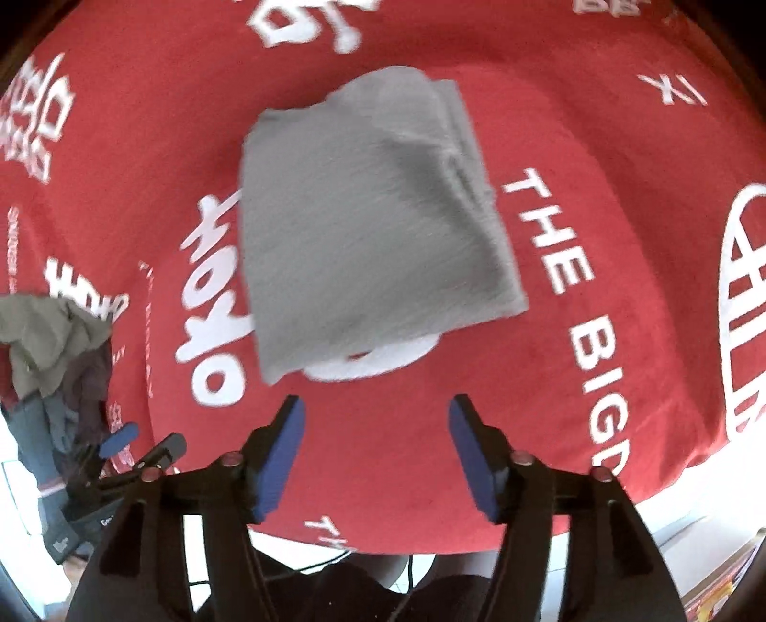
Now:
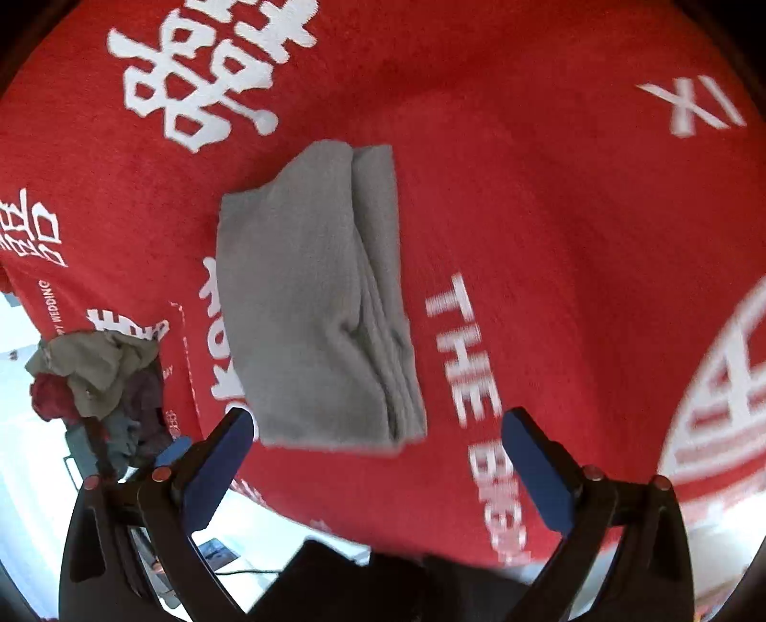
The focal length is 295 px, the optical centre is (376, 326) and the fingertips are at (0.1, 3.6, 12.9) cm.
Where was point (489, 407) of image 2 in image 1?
[581, 274]
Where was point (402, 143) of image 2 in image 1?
[465, 87]
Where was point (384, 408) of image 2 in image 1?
[500, 250]
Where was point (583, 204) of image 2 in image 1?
[611, 139]
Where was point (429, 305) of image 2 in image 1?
[508, 188]
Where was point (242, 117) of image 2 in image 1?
[331, 28]
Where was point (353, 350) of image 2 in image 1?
[460, 190]
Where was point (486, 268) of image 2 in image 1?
[551, 167]
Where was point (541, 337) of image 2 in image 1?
[606, 217]
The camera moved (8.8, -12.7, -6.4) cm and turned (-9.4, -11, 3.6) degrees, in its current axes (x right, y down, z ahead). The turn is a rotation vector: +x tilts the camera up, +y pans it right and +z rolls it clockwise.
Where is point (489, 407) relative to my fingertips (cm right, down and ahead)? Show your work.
Match in image 1: (581, 274)
Lens distortion: too large to triangulate
Estimated depth ≈ 19.2 cm
Right of the camera ≈ 8.0 cm
Down from the camera ≈ 5.8 cm
Offset = (right, down, depth) − fingertips = (8.0, 5.8, 19.2) − (0.1, 3.6, 12.9) = (7.9, 2.2, 6.3) cm
Between the fingers? no
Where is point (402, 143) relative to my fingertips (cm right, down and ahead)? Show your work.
Match in image 1: (465, 87)
Lens distortion: too large to triangulate
Estimated depth ≈ 22.0 cm
Right of the camera ≈ 2.3 cm
Down from the camera ≈ -15.8 cm
Offset = (right, down, depth) − fingertips = (2.3, -15.8, 22.0) − (0.1, 3.6, 12.9) = (2.2, -19.4, 9.1) cm
Between the fingers? no
